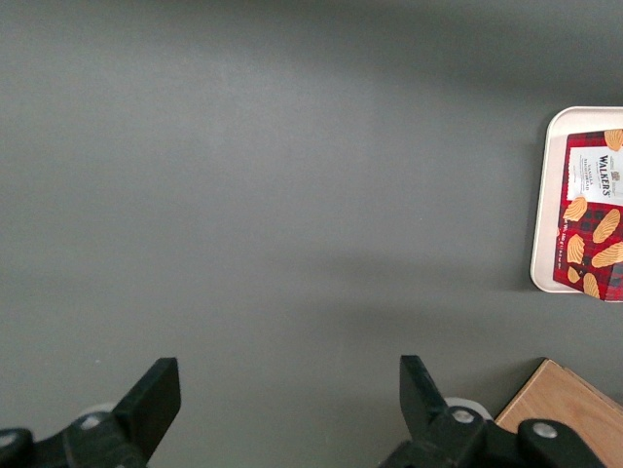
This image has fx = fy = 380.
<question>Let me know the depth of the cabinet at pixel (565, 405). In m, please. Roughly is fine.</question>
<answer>About 0.52 meters.</answer>
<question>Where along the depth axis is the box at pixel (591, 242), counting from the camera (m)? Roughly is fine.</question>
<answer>About 0.49 meters.</answer>
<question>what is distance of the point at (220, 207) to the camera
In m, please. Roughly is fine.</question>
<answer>About 0.55 meters.</answer>
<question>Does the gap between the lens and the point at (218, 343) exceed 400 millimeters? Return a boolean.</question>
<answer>True</answer>
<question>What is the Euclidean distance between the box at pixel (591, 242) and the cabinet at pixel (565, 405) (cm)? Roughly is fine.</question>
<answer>About 23 centimeters.</answer>
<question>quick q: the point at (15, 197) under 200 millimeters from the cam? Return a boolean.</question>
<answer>False</answer>
